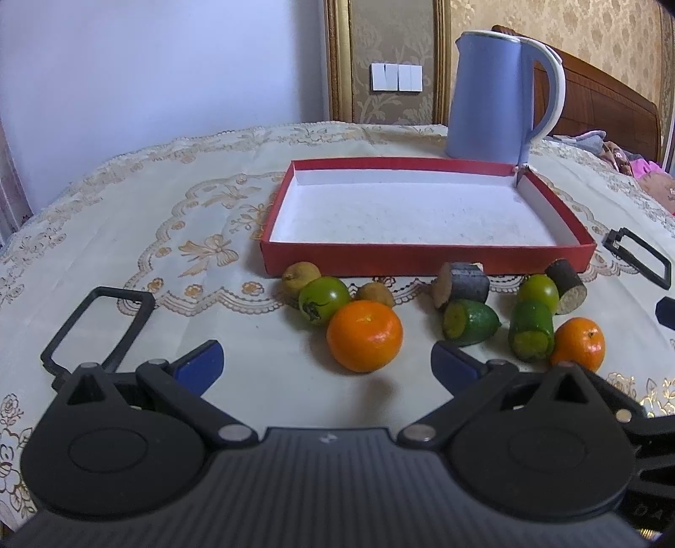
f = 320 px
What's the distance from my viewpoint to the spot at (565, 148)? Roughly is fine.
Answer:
24 in.
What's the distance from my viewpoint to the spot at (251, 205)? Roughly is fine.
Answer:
14 in.
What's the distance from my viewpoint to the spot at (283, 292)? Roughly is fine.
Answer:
10 in.
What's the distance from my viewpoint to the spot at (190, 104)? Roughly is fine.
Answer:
33 in.
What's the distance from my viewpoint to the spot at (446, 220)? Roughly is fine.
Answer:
13 in.
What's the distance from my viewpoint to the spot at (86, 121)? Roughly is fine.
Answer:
30 in.
